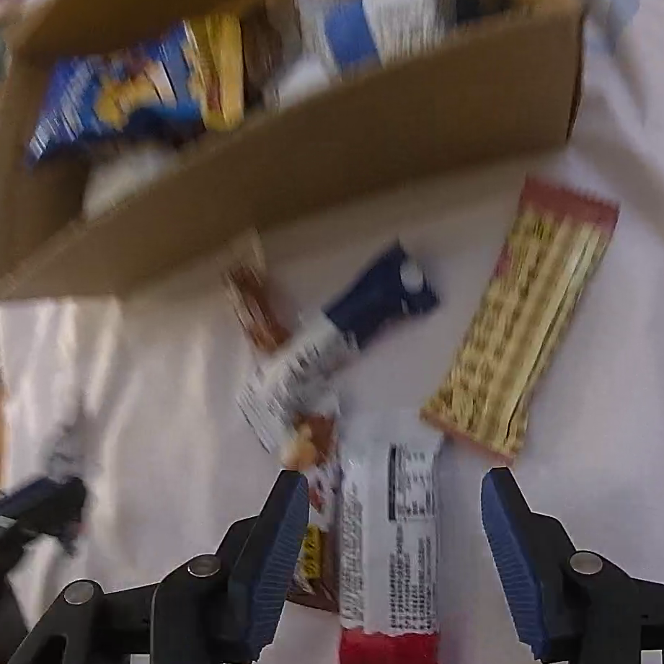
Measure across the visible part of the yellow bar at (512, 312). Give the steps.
Physical span ≈ 3.0 cm
Edge pixels: (481, 298), (564, 336)
Span in the image = √((564 - 481)² + (336 - 298)²) = 91 px
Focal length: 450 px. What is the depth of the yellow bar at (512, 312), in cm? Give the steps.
Depth = focal length · physical span / span in the image = 450 · 3.0 / 91 = 14.8 cm
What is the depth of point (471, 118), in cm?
11.8
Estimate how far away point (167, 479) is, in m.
0.207
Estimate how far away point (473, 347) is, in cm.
14.5
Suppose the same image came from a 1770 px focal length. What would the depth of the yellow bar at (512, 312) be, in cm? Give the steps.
Depth = focal length · physical span / span in the image = 1770 · 3.0 / 91 = 58.4 cm
